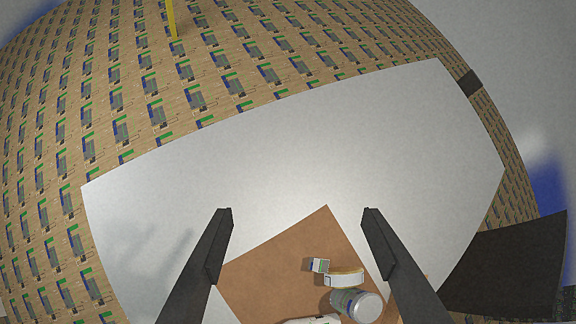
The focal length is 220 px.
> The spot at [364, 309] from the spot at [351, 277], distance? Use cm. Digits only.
7.1
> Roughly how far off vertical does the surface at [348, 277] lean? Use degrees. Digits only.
75
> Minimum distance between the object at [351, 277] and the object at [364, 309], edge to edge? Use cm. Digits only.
0.8
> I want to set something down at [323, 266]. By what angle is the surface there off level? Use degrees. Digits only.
0
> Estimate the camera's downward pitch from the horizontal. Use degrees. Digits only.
67
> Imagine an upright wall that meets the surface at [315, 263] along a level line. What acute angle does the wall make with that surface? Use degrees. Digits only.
1
